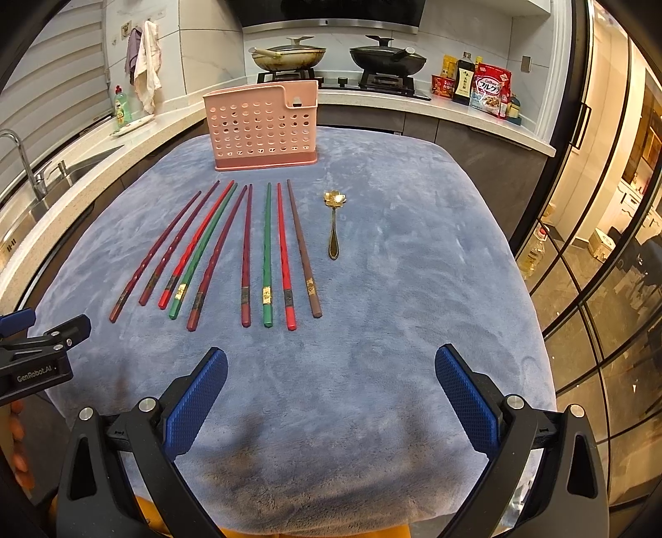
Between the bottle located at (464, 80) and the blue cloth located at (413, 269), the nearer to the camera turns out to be the blue cloth.
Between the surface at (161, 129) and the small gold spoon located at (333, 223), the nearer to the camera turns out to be the small gold spoon located at (333, 223).
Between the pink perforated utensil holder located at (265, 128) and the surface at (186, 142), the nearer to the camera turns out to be the pink perforated utensil holder located at (265, 128).
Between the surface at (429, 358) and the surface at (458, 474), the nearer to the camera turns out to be the surface at (458, 474).
